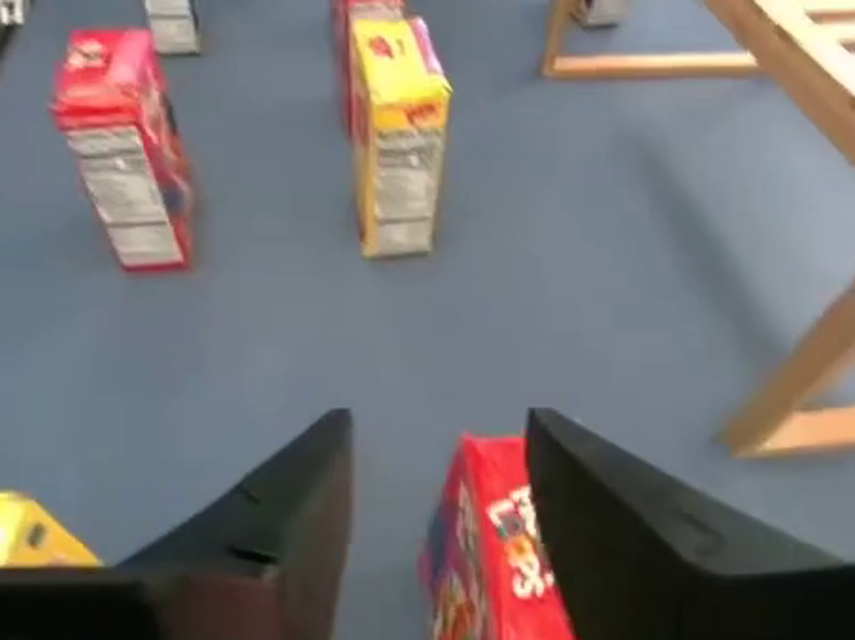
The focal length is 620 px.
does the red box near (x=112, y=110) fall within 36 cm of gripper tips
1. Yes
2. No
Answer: 1. Yes
